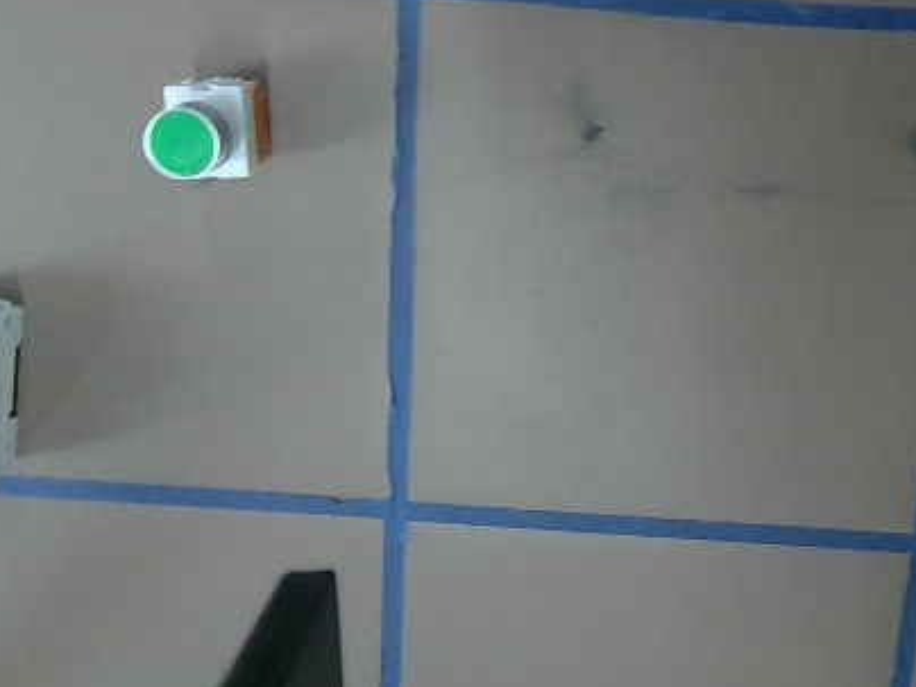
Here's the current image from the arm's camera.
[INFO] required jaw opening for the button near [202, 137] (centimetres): 2.8
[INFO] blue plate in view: No
